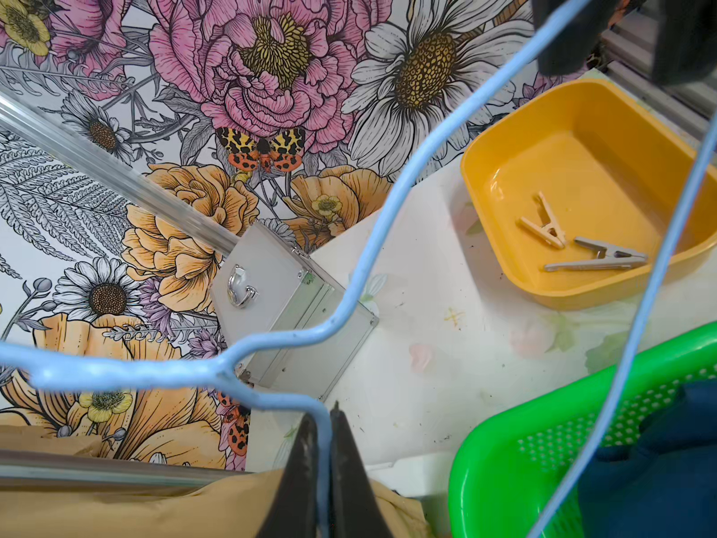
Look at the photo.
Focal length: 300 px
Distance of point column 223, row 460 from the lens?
51 centimeters

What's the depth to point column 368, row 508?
6 centimeters

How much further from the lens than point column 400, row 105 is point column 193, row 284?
9 centimeters

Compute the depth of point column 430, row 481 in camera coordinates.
31 centimeters

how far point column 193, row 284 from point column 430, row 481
53 centimeters

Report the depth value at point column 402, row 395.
41 centimeters

